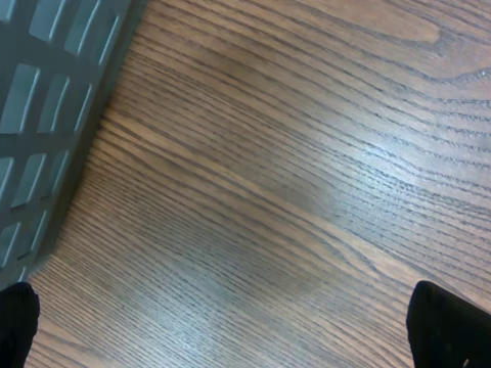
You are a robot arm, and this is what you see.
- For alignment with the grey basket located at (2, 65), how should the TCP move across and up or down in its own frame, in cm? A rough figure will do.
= 8 to the left; 6 up
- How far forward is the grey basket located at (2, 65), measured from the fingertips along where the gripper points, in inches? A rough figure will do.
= 2
